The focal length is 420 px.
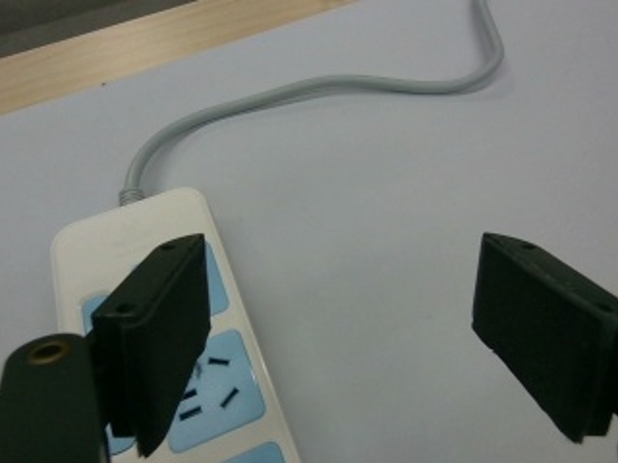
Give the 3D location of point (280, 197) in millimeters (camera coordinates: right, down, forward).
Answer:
(-15, -18, 227)

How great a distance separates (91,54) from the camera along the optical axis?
1.102 ft

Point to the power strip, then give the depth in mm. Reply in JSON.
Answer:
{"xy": [234, 365], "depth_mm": 152}

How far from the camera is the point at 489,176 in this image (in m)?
0.23

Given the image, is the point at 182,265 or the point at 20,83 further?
the point at 20,83

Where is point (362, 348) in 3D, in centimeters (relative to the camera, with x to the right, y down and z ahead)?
(2.3, 5.1, 18.3)

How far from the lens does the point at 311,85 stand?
26.3cm

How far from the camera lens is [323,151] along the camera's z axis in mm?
243

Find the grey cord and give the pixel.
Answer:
[325,87]

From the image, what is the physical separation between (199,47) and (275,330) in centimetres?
25.3

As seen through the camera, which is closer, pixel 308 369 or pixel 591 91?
pixel 308 369

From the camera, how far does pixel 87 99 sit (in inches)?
10.73

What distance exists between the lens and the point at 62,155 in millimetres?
247

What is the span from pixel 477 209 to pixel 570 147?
0.247 ft

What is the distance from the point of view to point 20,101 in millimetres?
307

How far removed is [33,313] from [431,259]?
19.1 cm

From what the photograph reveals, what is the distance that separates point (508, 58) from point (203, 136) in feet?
0.69

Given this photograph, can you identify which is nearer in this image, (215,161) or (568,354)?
(568,354)

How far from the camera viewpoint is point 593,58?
28.2 cm
